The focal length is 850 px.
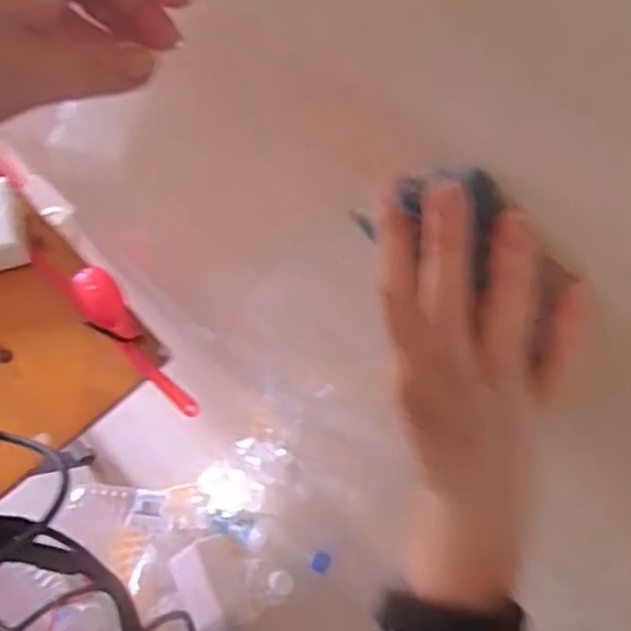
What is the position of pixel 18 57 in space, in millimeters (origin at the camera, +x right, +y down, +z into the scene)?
(-119, -103, 343)

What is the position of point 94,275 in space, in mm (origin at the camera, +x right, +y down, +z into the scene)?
(-249, -45, 952)

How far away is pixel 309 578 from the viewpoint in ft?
4.147

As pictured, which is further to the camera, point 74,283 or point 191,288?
point 191,288

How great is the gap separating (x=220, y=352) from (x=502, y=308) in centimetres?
94.6

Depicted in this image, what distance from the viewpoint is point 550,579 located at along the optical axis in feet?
4.296

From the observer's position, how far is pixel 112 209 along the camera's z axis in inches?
41.52

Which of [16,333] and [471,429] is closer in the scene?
[471,429]

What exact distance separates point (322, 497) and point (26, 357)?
1.837 ft

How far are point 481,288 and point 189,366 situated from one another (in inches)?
37.94

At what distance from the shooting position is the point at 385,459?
131.3cm

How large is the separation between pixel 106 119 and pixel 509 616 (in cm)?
73.4

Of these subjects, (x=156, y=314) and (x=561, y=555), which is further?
(x=561, y=555)

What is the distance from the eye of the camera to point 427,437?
416mm

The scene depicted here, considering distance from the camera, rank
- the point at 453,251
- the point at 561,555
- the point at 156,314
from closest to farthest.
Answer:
the point at 453,251 → the point at 156,314 → the point at 561,555

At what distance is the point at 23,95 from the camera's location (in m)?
0.353

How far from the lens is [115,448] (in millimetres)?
1450

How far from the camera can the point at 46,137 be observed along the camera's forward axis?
3.209ft

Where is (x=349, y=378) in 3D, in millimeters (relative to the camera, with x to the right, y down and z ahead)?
(53, 97, 1295)

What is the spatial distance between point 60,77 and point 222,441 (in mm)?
1062

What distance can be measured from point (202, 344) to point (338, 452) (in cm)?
27.8

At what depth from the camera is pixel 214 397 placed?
1330 mm

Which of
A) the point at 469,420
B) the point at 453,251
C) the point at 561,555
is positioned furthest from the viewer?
the point at 561,555
